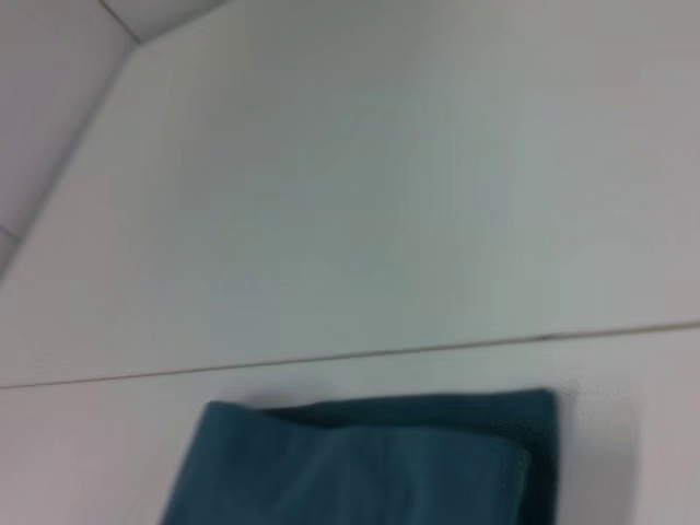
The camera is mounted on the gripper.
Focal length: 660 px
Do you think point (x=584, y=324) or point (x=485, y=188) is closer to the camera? Point (x=584, y=324).
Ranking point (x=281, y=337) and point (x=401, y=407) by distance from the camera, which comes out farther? Point (x=281, y=337).
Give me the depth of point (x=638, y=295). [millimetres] 370 mm.
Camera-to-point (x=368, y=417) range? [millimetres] 417 mm.
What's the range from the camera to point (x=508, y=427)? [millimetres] 364 mm.
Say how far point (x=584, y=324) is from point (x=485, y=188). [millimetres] 143 mm.
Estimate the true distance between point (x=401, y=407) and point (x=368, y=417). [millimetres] 24 mm.
